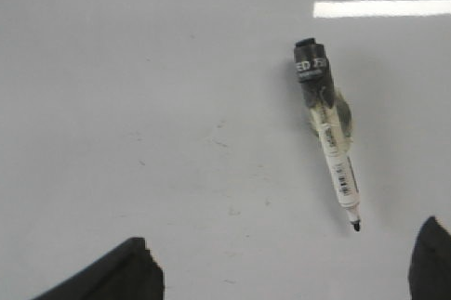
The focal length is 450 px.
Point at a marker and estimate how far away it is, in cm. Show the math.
Position in the image: (330, 123)
Opposite edges: (304, 40), (358, 202)
Apparent size = √((358 − 304)² + (202 − 40)²) = 171 px
Real size ≈ 11.2 cm
Distance from the camera = focal length × real size / apparent size = 450 × 11.2 / 171 = 29.5 cm
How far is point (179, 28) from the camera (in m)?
0.293
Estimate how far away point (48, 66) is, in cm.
29.9
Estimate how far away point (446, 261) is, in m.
0.095
